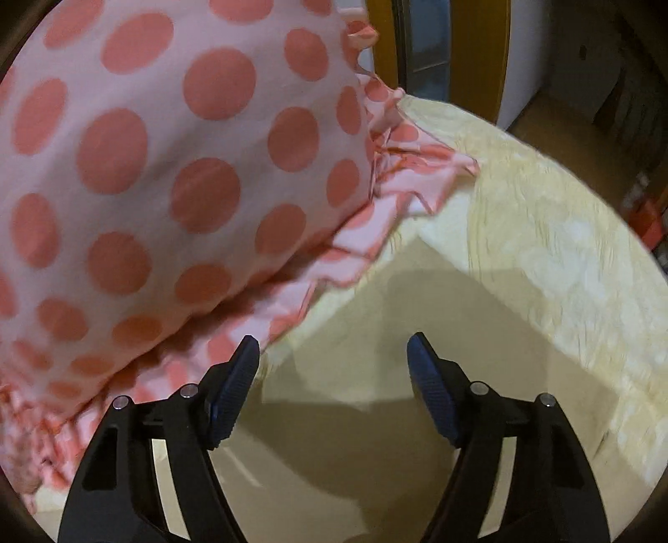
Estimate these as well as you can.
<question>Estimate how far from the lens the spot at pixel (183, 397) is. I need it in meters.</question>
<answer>0.065 meters</answer>
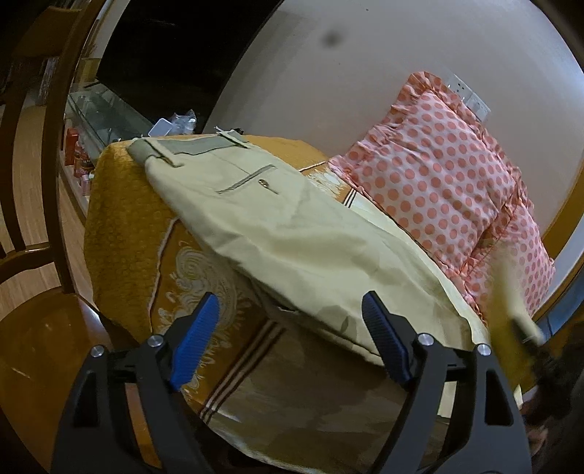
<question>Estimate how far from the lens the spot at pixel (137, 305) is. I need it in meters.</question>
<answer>0.275 meters</answer>
